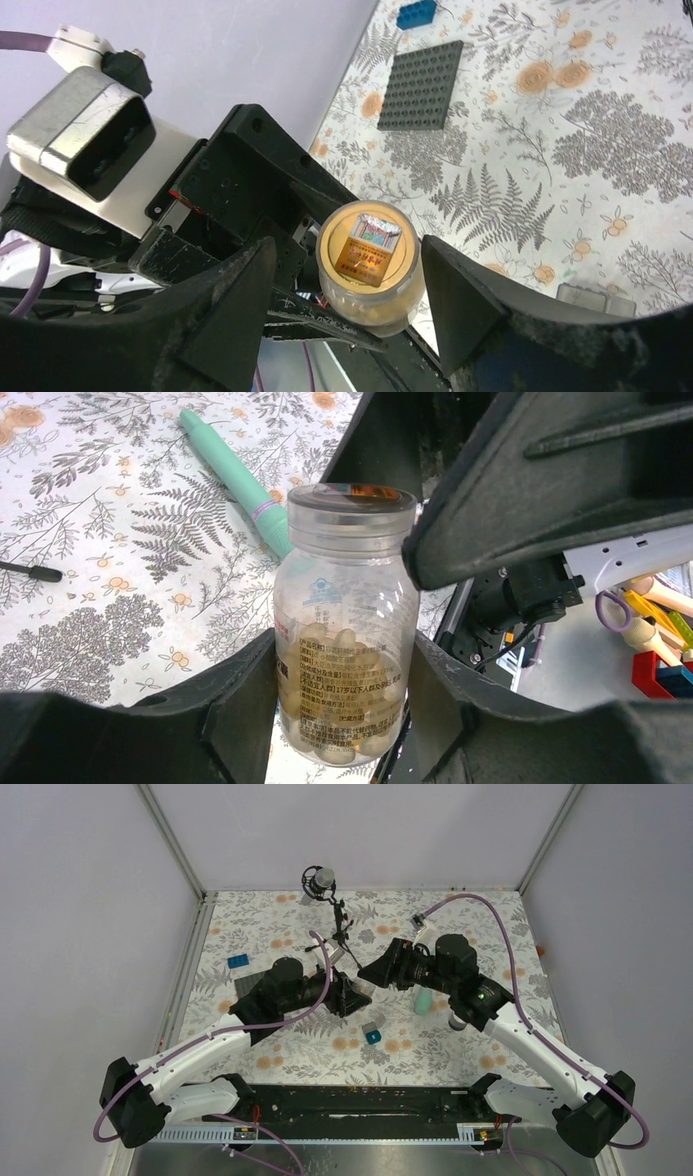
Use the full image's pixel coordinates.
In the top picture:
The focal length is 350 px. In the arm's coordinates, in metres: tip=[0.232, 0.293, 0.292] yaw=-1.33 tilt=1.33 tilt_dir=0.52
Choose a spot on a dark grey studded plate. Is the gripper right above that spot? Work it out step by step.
Dark grey studded plate: at (420, 85)
Spot straight below the gripper: (347, 243)
Gap right in the image: about -0.155 m, after correcting for the viewing angle (in raw pixels, the point is right of the landing spot)
Gap up in the image: about 0.301 m
Image right, in the arm's axes = (cos(yaw), sin(yaw)) = (cos(-1.33), sin(-1.33)) = (0.238, -0.971)
Image up, in the arm's axes = (-sin(yaw), cos(yaw)) = (0.971, 0.238)
Move = gap right * image right + gap up * image up = -0.155 * (0.238, -0.971) + 0.301 * (0.971, 0.238) = (0.255, 0.222) m
Target = tip + move = (0.232, 0.293) + (0.255, 0.222) = (0.487, 0.515) m
Distance to move = sqrt(0.255^2 + 0.222^2) = 0.338 m
Lined up (within 0.02 m)? 0.338 >= 0.02, so no
